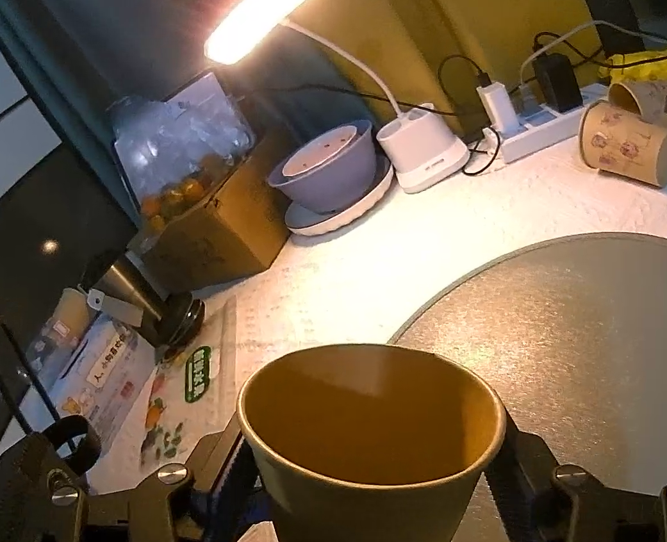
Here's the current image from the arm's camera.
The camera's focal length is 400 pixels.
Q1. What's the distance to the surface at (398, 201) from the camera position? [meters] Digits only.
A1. 0.506

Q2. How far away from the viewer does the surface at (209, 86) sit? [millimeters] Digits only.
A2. 596

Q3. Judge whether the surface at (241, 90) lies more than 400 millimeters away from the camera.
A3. yes

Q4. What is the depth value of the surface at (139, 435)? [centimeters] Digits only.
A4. 43.9

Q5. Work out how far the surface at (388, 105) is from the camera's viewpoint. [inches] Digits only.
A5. 20.2

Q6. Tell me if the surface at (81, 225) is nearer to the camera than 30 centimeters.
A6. no

